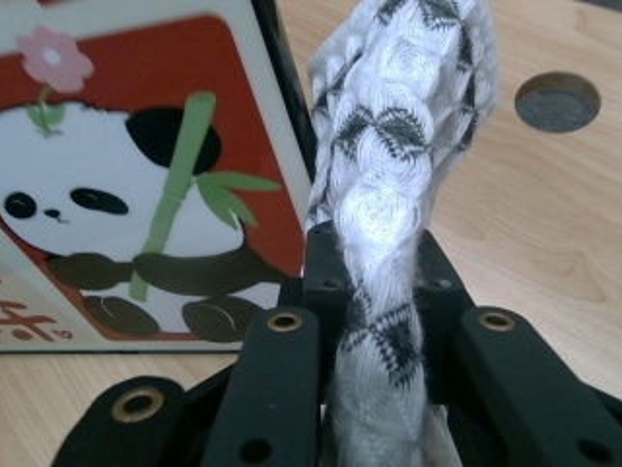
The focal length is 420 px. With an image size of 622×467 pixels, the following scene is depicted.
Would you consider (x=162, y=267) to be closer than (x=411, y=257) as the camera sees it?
No

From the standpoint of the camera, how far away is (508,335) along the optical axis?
66 millimetres

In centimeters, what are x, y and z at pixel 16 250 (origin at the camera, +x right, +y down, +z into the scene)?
(-13.7, 0.8, 20.3)

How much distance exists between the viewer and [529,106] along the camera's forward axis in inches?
10.36

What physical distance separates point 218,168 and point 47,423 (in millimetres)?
228

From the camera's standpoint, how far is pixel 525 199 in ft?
0.781

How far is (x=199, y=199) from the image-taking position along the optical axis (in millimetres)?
162

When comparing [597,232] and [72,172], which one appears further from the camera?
[597,232]

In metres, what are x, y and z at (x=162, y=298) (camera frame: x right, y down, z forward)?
(-0.075, 0.033, 0.219)

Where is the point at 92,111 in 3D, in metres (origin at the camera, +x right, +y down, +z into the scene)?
(-0.069, -0.039, 0.137)

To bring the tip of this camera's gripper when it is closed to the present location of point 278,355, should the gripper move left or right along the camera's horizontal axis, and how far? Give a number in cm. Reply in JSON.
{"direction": "left", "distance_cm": 1.9}

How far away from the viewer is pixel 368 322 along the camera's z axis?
2.88 inches

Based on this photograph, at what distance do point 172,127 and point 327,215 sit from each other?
7.1 centimetres

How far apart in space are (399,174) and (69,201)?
146mm

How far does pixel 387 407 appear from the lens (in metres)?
0.070

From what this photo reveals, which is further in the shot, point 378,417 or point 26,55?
point 26,55

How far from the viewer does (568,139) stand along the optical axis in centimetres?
24.6

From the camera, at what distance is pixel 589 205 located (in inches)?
8.90

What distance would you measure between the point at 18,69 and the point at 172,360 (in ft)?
0.605

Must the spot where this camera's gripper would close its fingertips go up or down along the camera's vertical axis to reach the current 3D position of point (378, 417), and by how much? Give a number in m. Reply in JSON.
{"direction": "down", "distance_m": 0.024}

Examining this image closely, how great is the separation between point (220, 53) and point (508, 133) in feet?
0.679

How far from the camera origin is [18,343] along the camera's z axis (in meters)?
0.290

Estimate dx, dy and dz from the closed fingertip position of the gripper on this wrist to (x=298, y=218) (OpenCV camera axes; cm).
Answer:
(-1.9, -1.2, 5.3)

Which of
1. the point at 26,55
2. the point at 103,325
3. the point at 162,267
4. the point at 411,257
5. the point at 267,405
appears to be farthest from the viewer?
the point at 103,325

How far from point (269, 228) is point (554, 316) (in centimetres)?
15.2

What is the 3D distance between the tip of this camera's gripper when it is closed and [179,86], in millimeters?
74

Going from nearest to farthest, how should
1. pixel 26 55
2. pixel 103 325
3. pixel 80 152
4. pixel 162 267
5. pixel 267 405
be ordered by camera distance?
pixel 267 405, pixel 26 55, pixel 80 152, pixel 162 267, pixel 103 325
